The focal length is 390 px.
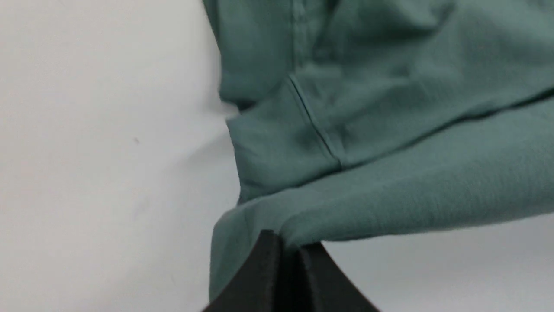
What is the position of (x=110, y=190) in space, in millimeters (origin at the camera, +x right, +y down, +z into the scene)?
(-142, 25, 332)

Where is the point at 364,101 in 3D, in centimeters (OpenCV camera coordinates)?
(5.6, -3.9, 25.4)

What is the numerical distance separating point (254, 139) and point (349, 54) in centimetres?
8.6

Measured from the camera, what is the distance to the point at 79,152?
1.113 feet

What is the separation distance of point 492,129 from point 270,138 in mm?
136

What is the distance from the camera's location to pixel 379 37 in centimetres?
25.9

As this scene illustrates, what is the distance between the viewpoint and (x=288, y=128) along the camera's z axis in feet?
0.877

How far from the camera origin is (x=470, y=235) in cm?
26.9

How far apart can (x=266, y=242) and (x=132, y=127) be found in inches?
10.14

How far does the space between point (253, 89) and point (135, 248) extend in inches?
6.51

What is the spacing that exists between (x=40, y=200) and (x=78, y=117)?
8.2 centimetres

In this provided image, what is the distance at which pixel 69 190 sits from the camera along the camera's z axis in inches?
13.41

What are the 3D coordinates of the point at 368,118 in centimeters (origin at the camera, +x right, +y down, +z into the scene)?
(5.8, -2.8, 25.5)

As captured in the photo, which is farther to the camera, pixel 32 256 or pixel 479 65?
pixel 32 256

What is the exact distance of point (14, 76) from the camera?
0.356m

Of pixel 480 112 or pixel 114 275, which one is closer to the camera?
pixel 480 112

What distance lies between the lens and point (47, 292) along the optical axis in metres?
0.342

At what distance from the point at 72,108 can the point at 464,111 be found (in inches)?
12.18

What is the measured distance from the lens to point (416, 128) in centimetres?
24.4

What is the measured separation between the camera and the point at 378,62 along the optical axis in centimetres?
25.9
